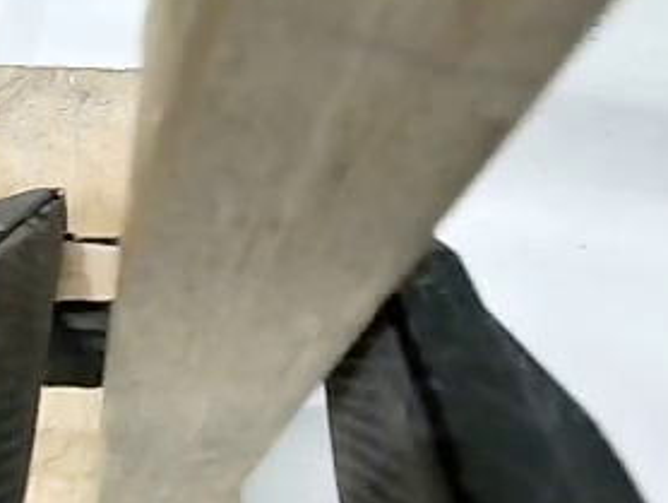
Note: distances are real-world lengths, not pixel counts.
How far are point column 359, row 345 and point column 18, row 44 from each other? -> It comes to 0.345 m.
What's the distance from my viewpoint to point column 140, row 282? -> 0.066 m.
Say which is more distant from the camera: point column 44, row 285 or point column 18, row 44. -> Point column 18, row 44 is further away.
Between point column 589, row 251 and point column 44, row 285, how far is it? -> Best guess: 0.245 m.
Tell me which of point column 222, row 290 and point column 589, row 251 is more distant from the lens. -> I think point column 589, row 251.
